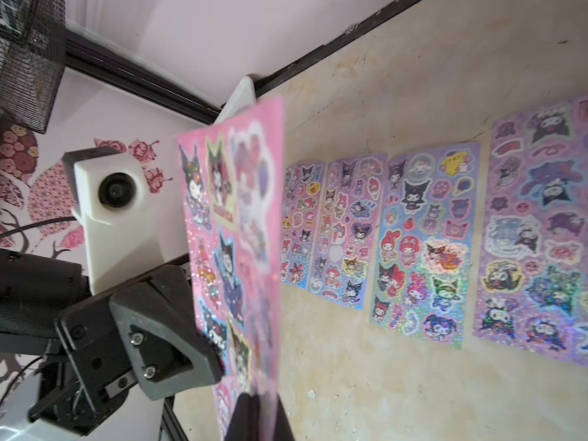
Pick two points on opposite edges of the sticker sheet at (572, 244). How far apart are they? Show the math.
Real span ≈ 16.8 cm
Edges: (563, 358), (585, 95)
Apparent span = √((585 − 563)² + (358 − 95)²) = 264 px
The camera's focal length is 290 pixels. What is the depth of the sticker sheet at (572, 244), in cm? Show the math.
Depth = focal length × real span ÷ apparent span = 290 × 16.8 ÷ 264 = 18.5 cm
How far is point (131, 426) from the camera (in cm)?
75.1
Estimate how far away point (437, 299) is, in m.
0.26
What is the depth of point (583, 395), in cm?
18.3
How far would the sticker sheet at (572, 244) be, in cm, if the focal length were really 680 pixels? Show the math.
Depth = focal length × real span ÷ apparent span = 680 × 16.8 ÷ 264 = 43.3 cm
